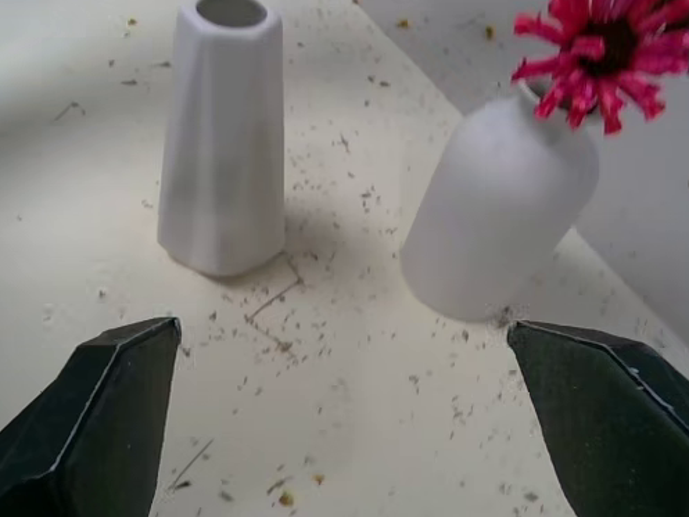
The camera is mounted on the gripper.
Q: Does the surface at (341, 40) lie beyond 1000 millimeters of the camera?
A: no
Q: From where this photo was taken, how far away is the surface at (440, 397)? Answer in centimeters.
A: 29.6
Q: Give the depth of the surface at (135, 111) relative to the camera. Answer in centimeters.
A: 38.8
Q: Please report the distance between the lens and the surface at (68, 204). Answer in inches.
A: 12.7
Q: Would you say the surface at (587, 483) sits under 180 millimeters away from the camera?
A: yes
